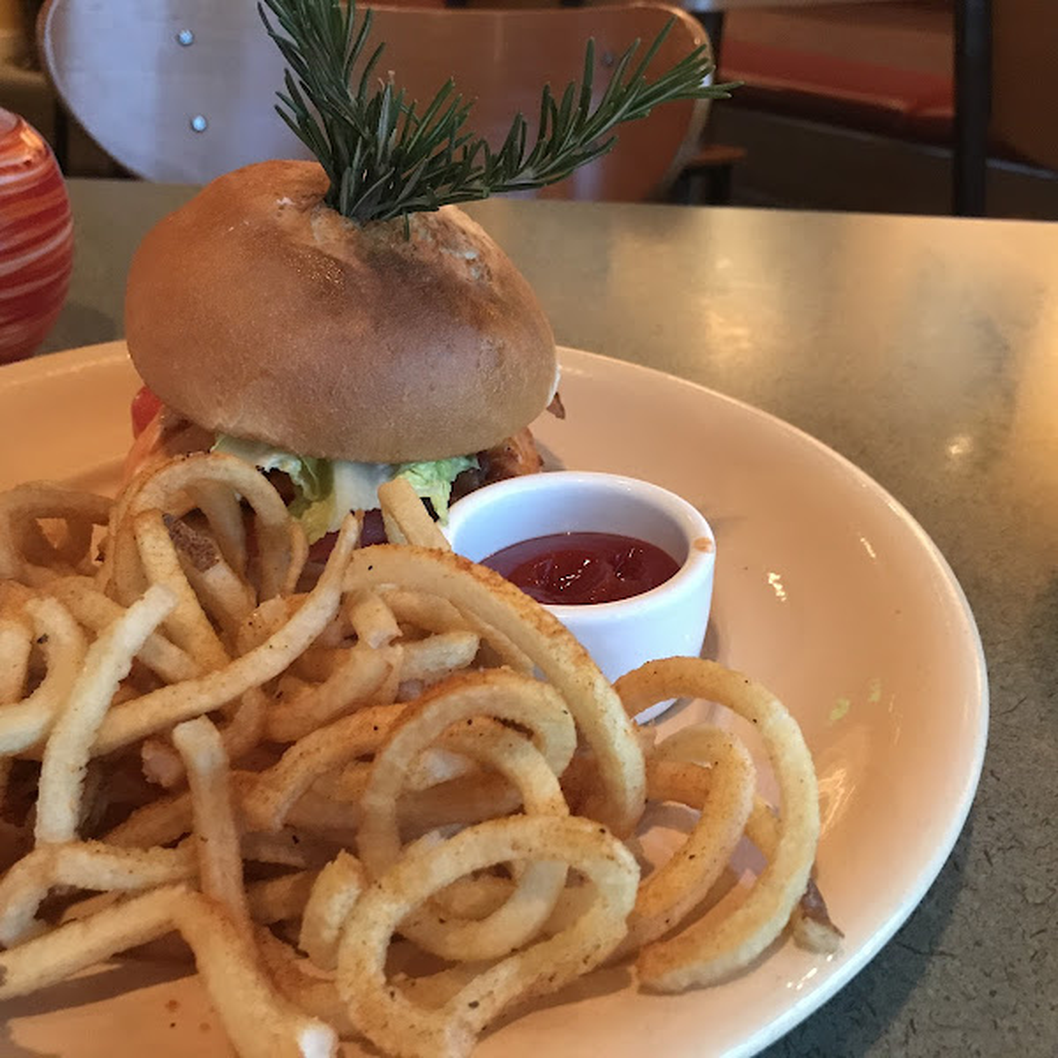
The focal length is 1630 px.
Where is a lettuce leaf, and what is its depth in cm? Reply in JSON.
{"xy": [344, 480], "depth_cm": 43.7}
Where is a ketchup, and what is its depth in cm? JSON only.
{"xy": [582, 568], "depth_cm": 43.1}
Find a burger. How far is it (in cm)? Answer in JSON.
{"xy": [334, 344], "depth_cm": 41.9}
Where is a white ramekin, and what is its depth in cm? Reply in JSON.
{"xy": [605, 514], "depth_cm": 45.1}
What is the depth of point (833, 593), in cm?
43.4
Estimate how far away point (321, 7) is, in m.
0.393
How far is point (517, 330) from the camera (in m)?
0.448
